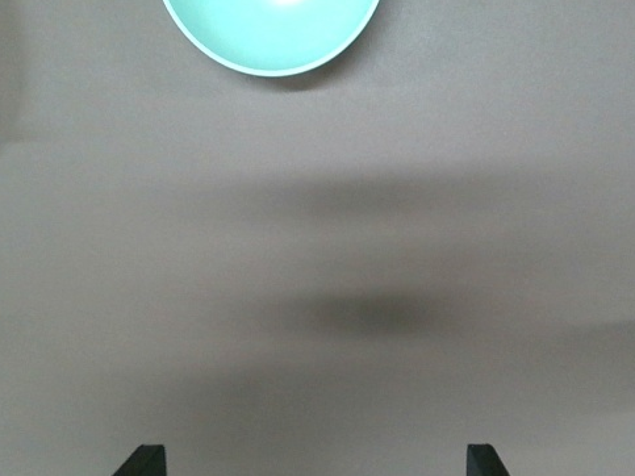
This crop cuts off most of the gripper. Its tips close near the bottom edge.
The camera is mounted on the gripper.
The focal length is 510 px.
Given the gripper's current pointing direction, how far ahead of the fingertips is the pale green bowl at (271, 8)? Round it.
Approx. 18 centimeters
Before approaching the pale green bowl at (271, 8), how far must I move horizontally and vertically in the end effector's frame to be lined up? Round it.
Left 4 centimeters / up 21 centimeters
